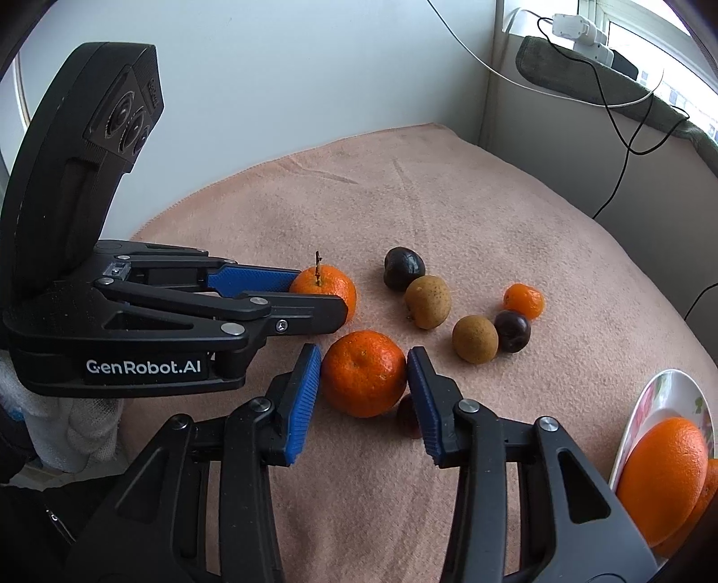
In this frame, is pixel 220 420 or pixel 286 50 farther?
pixel 286 50

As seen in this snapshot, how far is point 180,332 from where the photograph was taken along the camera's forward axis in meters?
0.060

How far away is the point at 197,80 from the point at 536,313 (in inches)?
12.77

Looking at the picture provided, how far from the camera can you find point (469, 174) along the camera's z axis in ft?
0.876

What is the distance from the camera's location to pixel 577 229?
212 millimetres

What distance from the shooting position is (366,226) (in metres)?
0.212

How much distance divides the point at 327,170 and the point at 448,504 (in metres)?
0.290

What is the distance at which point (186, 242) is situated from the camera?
205 mm

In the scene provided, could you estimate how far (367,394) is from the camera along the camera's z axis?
10.8 cm

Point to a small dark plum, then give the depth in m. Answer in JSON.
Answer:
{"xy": [406, 419], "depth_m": 0.112}

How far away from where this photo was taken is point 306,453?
111 mm

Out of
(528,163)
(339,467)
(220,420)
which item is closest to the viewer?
(220,420)

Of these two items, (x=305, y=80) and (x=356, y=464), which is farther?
(x=305, y=80)

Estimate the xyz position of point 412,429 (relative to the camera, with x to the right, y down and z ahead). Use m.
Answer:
(0.023, 0.065, 0.109)

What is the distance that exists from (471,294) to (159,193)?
0.296 m

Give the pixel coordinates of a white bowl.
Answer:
(660,398)

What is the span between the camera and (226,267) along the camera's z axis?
133 mm

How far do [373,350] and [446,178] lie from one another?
214 mm

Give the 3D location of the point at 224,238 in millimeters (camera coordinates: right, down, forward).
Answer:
(-112, -37, 206)
